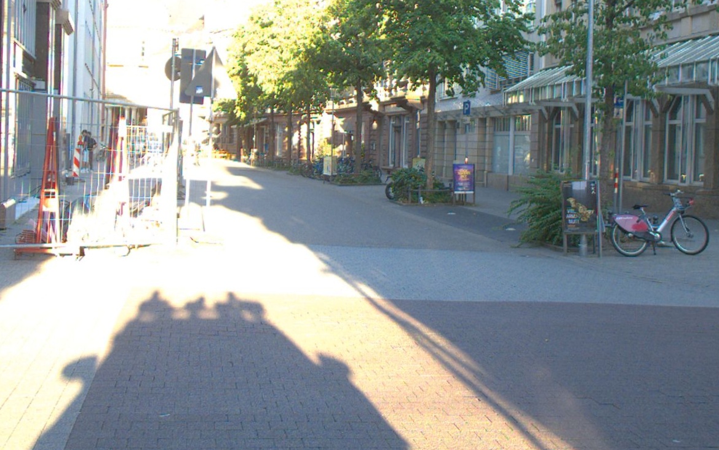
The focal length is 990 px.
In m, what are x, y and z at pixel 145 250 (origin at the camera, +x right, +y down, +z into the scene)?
(-3.09, 0.36, 14.19)

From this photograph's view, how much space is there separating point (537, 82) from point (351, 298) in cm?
2422

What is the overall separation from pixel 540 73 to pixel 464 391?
99.3 ft

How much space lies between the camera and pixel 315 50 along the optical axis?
43762 millimetres

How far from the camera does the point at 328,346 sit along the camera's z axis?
26.8 ft

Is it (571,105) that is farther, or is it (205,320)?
(571,105)

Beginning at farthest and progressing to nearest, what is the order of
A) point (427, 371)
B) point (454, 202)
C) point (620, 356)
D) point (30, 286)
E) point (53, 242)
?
1. point (454, 202)
2. point (53, 242)
3. point (30, 286)
4. point (620, 356)
5. point (427, 371)

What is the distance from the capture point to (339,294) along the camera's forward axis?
437 inches

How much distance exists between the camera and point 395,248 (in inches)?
692

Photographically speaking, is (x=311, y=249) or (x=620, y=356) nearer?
(x=620, y=356)

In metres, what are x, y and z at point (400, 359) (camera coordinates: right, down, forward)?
(0.31, 0.99, 7.81)

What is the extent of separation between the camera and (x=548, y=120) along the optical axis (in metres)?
36.2

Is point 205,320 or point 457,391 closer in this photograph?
point 457,391

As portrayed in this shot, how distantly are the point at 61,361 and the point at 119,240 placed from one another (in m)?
6.42

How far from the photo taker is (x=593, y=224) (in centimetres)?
1738

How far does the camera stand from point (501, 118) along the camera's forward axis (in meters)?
42.5

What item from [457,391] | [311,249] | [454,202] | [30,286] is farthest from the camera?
[454,202]

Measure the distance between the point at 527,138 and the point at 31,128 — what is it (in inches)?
793

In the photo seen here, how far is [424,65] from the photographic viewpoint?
29671mm

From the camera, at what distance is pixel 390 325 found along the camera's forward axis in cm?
913

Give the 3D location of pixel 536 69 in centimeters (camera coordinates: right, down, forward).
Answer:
(663, -556, 3768)

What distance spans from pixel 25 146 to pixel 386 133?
38.5m

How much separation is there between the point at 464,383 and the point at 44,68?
881 inches
